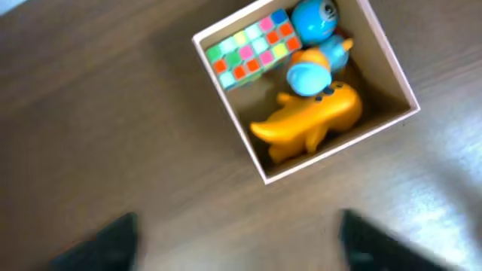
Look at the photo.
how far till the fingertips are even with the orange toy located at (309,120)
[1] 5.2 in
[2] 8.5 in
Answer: 2
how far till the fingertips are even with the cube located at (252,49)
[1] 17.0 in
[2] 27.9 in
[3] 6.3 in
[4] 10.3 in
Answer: 4
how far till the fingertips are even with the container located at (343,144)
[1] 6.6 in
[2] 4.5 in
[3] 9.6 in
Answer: 1
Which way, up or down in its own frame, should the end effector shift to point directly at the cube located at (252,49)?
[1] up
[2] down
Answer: 1
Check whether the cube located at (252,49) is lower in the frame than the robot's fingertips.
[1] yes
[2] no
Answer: 2
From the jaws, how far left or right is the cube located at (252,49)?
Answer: right by 0.6 in
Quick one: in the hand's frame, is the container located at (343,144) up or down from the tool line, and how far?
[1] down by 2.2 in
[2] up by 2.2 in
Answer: 1
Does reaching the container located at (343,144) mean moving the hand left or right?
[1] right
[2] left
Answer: 1
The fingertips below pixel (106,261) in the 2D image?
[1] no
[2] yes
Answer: 1
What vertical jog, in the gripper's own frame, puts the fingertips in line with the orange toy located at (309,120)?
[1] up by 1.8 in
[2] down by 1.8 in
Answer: 2
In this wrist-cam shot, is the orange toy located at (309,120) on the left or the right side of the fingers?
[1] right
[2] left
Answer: 1
